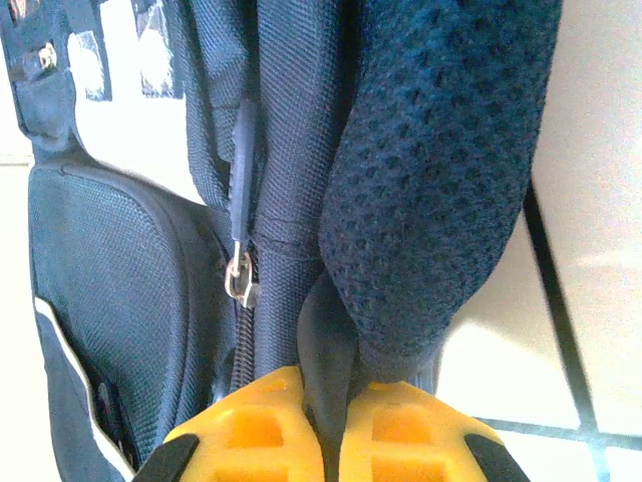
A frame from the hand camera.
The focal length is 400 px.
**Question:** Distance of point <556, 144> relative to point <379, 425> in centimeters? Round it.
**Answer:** Approx. 7 cm.

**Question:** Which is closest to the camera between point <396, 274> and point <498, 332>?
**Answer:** Point <396, 274>.

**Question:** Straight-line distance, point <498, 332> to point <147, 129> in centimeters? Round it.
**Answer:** Approx. 12 cm.

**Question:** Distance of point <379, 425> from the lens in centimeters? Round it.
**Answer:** Approx. 7 cm.

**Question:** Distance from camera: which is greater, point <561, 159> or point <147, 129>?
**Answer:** Point <147, 129>.

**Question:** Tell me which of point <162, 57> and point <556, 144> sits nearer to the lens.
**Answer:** Point <556, 144>.

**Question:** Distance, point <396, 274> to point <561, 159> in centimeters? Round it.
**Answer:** Approx. 5 cm.

